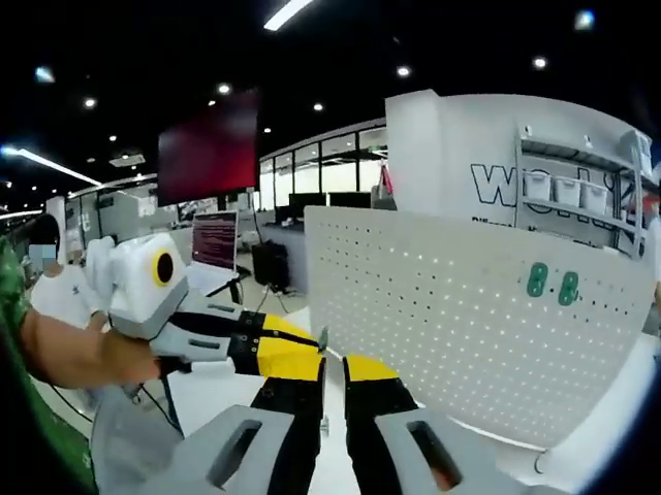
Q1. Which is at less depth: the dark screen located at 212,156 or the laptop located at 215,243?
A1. dark screen

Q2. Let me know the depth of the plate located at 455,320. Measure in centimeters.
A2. 28.1

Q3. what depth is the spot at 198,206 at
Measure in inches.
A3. 155.7

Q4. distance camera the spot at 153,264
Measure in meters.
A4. 0.112

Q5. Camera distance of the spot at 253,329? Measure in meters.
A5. 0.161

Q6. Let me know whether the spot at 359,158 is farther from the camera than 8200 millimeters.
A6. nope

